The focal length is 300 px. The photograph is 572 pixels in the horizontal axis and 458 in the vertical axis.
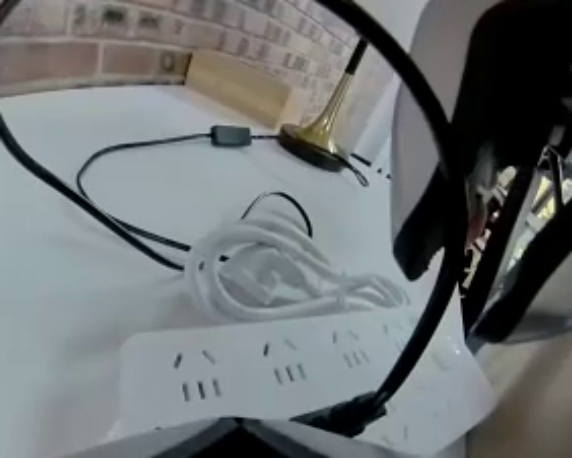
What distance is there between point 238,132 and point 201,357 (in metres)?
0.346

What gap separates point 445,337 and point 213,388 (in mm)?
173

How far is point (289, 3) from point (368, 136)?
2.875 meters

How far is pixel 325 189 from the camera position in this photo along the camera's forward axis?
43.0 centimetres

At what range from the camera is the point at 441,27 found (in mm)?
84

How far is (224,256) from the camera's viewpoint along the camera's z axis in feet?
0.548

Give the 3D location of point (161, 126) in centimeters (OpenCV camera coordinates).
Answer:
(-16.1, -14.1, 38.1)

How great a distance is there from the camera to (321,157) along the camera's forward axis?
497 millimetres

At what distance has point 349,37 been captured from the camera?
4.535 feet

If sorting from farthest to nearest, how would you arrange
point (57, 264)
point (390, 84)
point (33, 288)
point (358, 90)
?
point (390, 84), point (358, 90), point (57, 264), point (33, 288)

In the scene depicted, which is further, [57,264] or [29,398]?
[57,264]

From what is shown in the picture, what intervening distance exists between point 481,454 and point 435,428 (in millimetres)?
72

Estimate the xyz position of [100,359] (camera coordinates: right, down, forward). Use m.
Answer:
(-0.088, 0.062, 0.121)

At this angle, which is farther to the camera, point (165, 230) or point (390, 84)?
point (390, 84)

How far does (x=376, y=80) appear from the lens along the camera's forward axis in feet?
8.333

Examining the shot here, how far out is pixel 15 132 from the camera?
9.38 inches

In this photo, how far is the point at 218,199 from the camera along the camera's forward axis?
287 mm

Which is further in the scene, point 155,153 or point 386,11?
point 386,11

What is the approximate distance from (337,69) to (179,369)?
168.1cm

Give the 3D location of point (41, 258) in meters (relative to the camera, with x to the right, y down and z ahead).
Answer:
(-0.146, 0.014, 0.149)

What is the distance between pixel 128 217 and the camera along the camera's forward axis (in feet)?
0.697

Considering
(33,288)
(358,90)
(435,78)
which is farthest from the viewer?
(358,90)

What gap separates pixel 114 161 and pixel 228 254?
0.607ft
